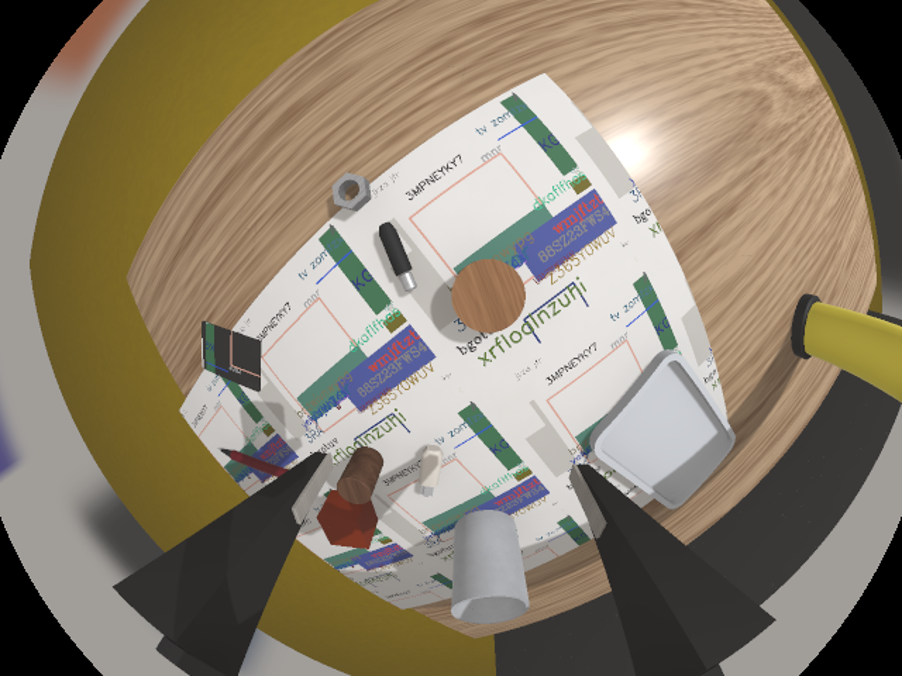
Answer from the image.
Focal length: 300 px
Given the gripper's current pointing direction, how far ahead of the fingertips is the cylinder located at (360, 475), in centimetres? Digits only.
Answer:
7.8
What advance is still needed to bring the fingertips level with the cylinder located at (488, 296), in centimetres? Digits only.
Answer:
9.6
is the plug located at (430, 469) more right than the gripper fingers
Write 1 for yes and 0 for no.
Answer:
0
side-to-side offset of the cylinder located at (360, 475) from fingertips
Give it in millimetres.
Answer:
left: 76
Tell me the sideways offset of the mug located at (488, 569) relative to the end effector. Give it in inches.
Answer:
right: 1.2
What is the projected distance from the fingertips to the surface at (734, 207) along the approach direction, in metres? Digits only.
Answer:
0.118
